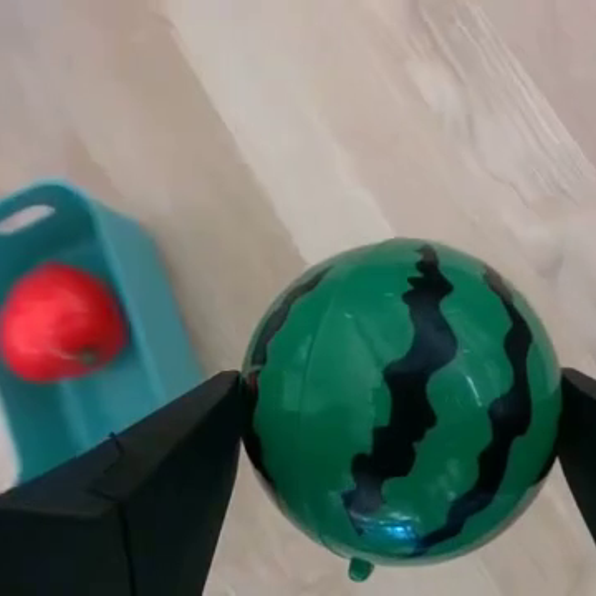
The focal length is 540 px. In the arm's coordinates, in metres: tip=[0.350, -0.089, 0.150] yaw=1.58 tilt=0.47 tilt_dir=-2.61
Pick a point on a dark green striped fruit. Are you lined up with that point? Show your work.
Dark green striped fruit: pixel (401, 365)
Going straight down, the gripper lands at: (395, 390)
Offset right in the image ≈ 0.006 m
Offset up in the image ≈ 0.007 m
Image right, in the arm's axes = (cos(yaw), sin(yaw)) = (cos(1.58), sin(1.58)) = (-0.009, 1.000)
Image up, in the arm's axes = (-sin(yaw), cos(yaw)) = (-1.000, -0.009)
Move = offset right * image right + offset up * image up = 0.006 * (-0.009, 1.000) + 0.007 * (-1.000, -0.009) = (-0.007, 0.006) m
New position = tip + move = (0.350, -0.089) + (-0.007, 0.006) = (0.343, -0.083) m
Length of the move = sqrt((-0.007)^2 + 0.006^2) = 0.009 m
Lined up (within 0.02 m)? 0.009 < 0.02, so yes
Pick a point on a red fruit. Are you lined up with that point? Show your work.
Red fruit: pixel (63, 330)
Going straight down, the gripper lands at: (395, 390)
Offset right in the image ≈ -0.172 m
Offset up in the image ≈ 0.010 m
Image right, in the arm's axes = (cos(yaw), sin(yaw)) = (cos(1.58), sin(1.58)) = (-0.009, 1.000)
Image up, in the arm's axes = (-sin(yaw), cos(yaw)) = (-1.000, -0.009)
Move = offset right * image right + offset up * image up = -0.172 * (-0.009, 1.000) + 0.010 * (-1.000, -0.009) = (-0.008, -0.172) m
New position = tip + move = (0.350, -0.089) + (-0.008, -0.172) = (0.342, -0.261) m
Length of the move = sqrt((-0.008)^2 + (-0.172)^2) = 0.172 m
Lined up (within 0.02 m)? 0.172 >= 0.02, so no
